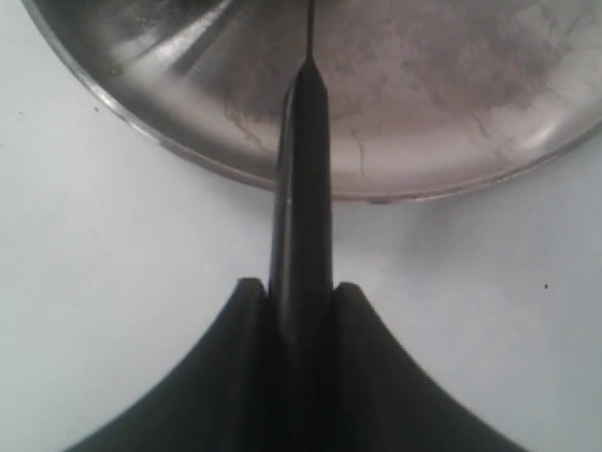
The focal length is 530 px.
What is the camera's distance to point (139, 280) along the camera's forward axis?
20.3 cm

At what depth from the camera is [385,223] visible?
0.668ft

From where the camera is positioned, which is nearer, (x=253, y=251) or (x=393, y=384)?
(x=393, y=384)

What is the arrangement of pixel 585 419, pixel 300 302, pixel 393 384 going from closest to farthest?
pixel 393 384
pixel 300 302
pixel 585 419

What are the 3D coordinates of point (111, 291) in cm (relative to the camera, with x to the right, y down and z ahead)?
(-7.2, 2.4, 20.3)

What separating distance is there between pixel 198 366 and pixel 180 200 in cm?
13.0

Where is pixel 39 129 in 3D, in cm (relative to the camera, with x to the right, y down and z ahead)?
(-10.5, -3.9, 21.4)

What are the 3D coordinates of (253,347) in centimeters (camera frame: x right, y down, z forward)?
(-0.8, 2.1, 9.4)

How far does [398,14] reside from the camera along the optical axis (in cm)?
20.3

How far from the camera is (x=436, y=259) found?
20.0cm

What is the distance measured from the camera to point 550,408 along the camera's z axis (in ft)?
0.622

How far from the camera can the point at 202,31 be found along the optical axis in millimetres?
198

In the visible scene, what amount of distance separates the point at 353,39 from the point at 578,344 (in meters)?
0.139

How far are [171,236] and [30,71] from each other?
0.092 meters

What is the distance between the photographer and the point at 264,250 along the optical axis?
202 millimetres

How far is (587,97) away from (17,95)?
223 millimetres

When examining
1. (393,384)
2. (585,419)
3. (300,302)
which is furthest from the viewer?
(585,419)

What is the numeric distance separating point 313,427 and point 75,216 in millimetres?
147

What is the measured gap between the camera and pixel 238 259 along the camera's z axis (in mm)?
202

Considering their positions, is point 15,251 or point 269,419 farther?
point 15,251

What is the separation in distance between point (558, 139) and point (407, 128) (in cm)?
5.5

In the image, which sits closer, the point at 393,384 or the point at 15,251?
the point at 393,384

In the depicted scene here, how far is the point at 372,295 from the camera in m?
0.199
